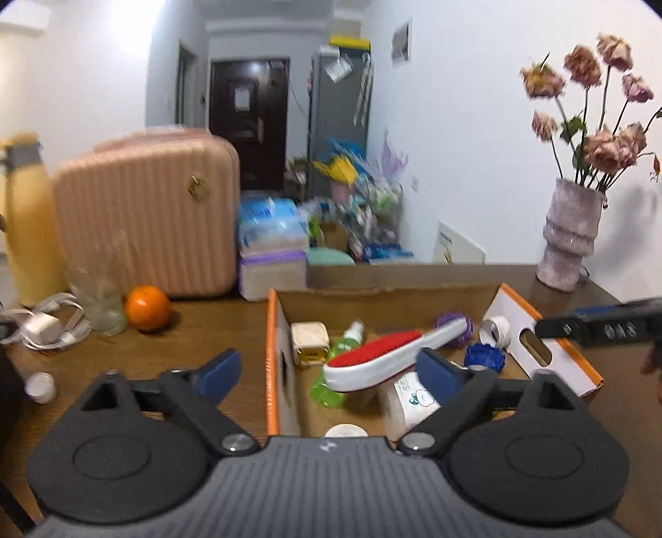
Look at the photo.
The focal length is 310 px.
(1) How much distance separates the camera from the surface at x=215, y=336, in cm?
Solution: The camera is 37.8 centimetres from the surface at x=215, y=336.
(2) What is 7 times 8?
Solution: Fifty-six
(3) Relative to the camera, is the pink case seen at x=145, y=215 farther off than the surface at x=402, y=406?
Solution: Yes
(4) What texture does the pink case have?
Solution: It has raised vertical ridges running down its surface.
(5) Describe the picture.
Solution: A gripper faces a brown table holding an open box of small household items, with a ribbed case, a vase of dried-looking flowers and a cluttered room with a dark door behind.
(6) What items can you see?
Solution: There is an open cardboard box of small items, a pink case, an orange fruit, a glass, a white cable, a yellow jug and a vase of flowers.
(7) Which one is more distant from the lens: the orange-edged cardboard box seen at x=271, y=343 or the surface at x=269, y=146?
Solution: I'd go with the surface at x=269, y=146.
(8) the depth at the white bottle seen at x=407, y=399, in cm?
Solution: It's about 24.9 centimetres away.
